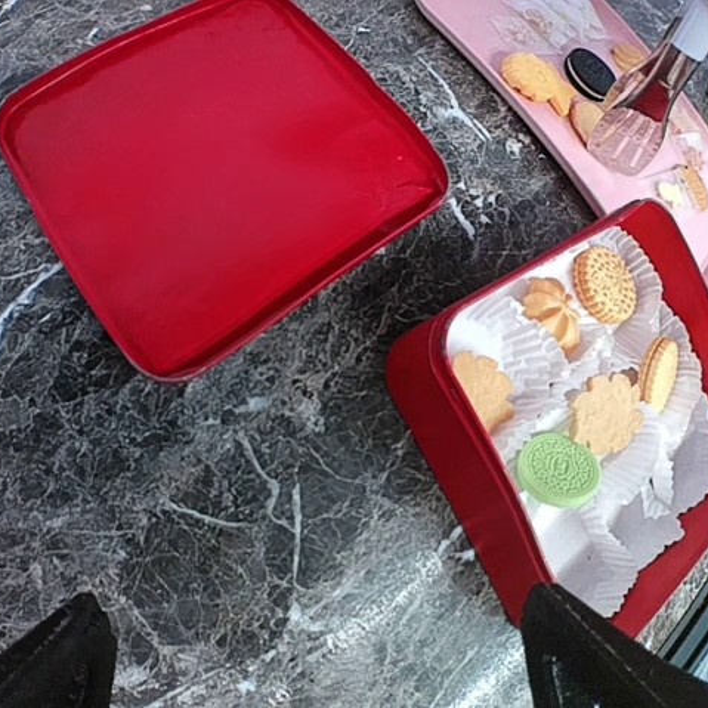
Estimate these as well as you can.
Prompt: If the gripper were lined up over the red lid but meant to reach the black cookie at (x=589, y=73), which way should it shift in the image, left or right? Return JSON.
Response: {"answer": "right"}

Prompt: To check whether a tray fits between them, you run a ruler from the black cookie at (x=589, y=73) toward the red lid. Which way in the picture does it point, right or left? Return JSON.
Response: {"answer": "left"}

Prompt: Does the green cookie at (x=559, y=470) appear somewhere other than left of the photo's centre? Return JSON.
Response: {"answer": "yes"}

